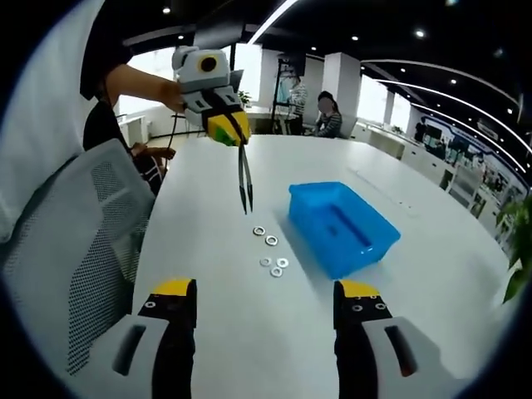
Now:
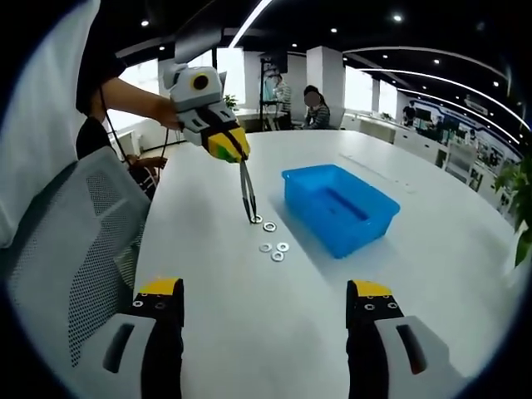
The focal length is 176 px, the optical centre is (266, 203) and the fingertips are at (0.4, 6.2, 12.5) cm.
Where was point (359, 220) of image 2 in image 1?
[359, 243]
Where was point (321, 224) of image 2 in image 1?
[322, 245]
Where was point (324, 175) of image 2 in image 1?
[330, 192]
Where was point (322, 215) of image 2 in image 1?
[323, 235]
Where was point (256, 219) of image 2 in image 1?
[259, 231]
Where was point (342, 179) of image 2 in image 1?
[347, 198]
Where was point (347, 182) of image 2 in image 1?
[352, 201]
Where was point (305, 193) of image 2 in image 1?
[310, 209]
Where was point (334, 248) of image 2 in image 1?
[332, 269]
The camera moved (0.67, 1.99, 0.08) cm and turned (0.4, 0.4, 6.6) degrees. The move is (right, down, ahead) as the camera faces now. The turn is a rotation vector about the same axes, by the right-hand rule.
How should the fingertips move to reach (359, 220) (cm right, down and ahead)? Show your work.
In image 1: (359, 243)
Lens distortion: too large to triangulate
Estimated depth ≈ 25.7 cm
Right of the camera ≈ 15.1 cm
Down from the camera ≈ 2.8 cm
Offset = (right, down, depth) − fingertips = (15.1, 2.8, 25.7) − (0.4, 6.2, 12.5) = (14.7, -3.4, 13.2) cm
Is that point where the fingertips would close? no
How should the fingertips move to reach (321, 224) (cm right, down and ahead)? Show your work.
In image 1: (322, 245)
Lens distortion: small
Corrected for the turn = (322, 245) rotated by (-0.4, -0.4, -6.6) degrees = (325, 240)
Parallax in y = 240 − 224 = 16 px
Pixels from centre = 240 − 203 = 37 px
Depth = (focal length × move down − pixels from centre × move ahead) ÷ parallax = (176 × 1.99 − 37 × 0.08) ÷ 16 = (350.24 − 2.96) ÷ 16 = 347.28 ÷ 16 = 21.7 cm
Right of the camera ≈ 7.0 cm
Down from the camera ≈ 2.8 cm
Offset = (right, down, depth) − fingertips = (7.0, 2.8, 21.7) − (0.4, 6.2, 12.5) = (6.6, -3.4, 9.2) cm
Is that point where the fingertips would close? no
